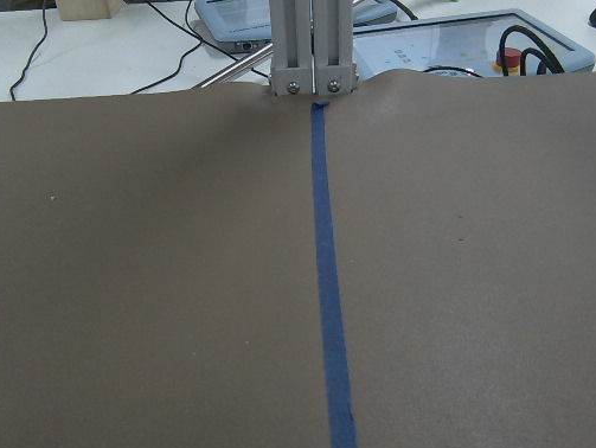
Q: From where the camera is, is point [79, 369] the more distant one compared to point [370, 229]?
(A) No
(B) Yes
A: A
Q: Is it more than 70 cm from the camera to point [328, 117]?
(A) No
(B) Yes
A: A
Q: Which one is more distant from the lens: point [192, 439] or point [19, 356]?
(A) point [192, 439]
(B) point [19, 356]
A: B
